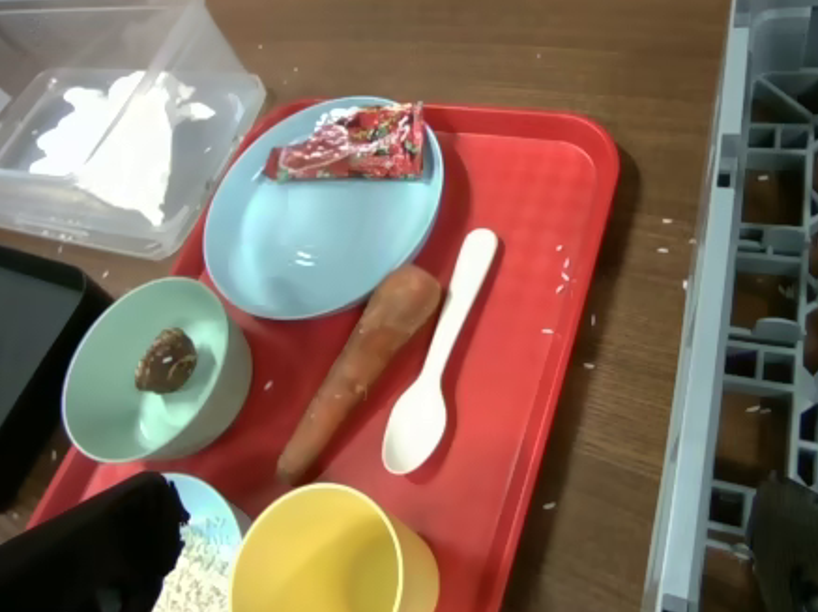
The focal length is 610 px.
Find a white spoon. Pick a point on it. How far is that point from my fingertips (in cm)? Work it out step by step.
Where the fingertips would meet: at (461, 503), depth ≈ 9.5 cm
White spoon: at (416, 425), depth ≈ 33.9 cm
Ahead = object depth - fingertip depth = 33.9 - 9.5 = 24.4 cm
Right of the fingertips ≈ -2.5 cm
Down from the fingertips ≈ 4.6 cm
Distance = √(ahead² + right² + down²) = √(24.4² + (-2.5)² + 4.6²) = 25.0 cm
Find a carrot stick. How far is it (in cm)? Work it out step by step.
Position in the image: (403, 302)
Opposite edges: (280, 456), (426, 274)
Size in pixels = √((426 - 280)² + (456 - 274)²) = 233 px
Real size ≈ 13.5 cm
Distance = focal length · real size / size in pixels = 610 · 13.5 / 233 = 35.3 cm
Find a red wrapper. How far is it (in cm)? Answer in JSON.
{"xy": [365, 141], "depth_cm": 43.7}
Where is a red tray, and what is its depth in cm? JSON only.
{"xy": [528, 160], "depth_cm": 41.3}
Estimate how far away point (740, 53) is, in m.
0.28
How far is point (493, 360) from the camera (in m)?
0.35
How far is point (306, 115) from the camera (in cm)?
47.1
